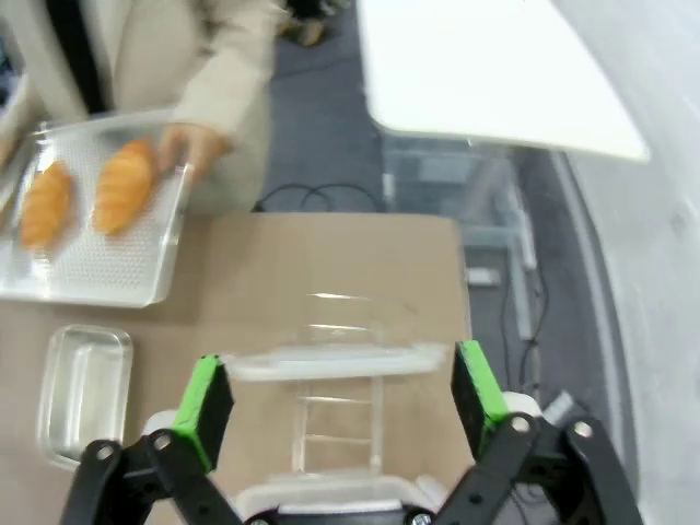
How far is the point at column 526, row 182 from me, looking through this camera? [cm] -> 174 cm
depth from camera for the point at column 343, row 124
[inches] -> 72 in
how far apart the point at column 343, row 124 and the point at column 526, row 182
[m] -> 0.92 m
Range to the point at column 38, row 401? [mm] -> 439 mm
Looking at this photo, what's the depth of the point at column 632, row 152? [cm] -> 66 cm
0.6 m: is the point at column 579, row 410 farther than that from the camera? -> Yes
